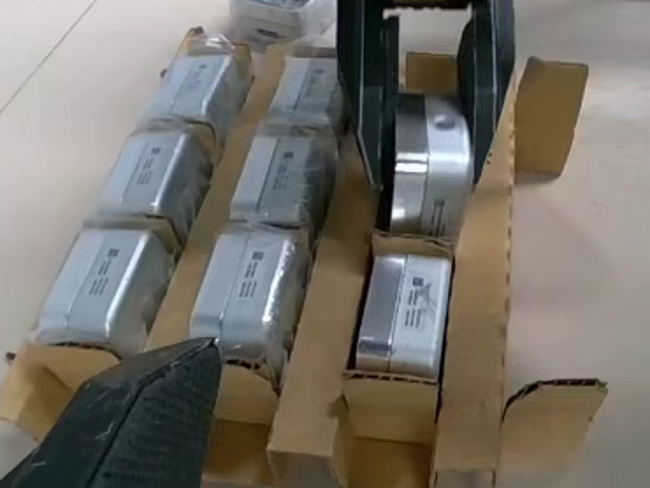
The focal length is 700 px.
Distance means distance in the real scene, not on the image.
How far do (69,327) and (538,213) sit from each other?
174 millimetres

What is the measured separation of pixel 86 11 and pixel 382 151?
10.45 inches

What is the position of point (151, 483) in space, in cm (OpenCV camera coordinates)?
(-1.9, 2.6, 7.5)

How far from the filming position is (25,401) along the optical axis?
0.19 m

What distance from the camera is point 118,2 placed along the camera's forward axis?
405 mm

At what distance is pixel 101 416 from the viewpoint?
0.237ft

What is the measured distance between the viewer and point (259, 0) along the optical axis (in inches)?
13.92

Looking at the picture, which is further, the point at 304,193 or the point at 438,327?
the point at 304,193

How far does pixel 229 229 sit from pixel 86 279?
4.3 cm

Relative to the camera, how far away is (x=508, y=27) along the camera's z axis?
20.7cm

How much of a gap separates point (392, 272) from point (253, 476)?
0.232 ft

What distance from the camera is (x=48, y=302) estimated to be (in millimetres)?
201

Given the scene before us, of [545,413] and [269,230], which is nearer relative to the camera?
[545,413]

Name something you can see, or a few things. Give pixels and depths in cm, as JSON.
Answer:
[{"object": "cardboard divider tray", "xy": [482, 285], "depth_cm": 20.1}]

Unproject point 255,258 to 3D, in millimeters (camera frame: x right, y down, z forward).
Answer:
(-19, 5, 201)

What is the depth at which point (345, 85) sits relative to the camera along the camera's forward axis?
207 mm

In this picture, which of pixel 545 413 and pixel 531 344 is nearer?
pixel 545 413

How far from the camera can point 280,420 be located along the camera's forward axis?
0.18m
